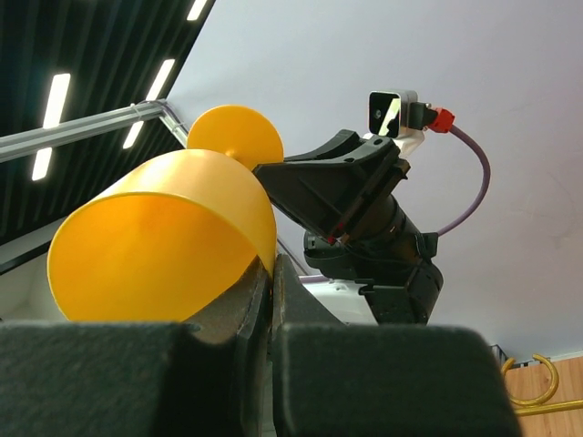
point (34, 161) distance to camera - 2.70 metres.
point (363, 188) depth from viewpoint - 0.29 metres.
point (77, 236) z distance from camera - 0.13 metres.
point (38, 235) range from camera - 3.56 metres.
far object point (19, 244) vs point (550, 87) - Point (19, 244).
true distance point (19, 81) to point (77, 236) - 2.50 metres.
